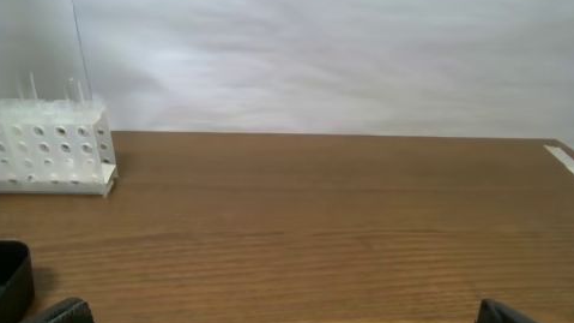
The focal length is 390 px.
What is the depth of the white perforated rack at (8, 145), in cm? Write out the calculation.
Real span ≈ 10.1 cm
Edges: (14, 100), (14, 192)
Span in pixels = 192 − 100 = 92 px
Distance from the camera = focal length × real span / span in pixels = 390 × 10.1 / 92 = 42.8 cm
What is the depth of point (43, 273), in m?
0.340
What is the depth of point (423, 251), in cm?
40.0
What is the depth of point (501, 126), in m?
0.664
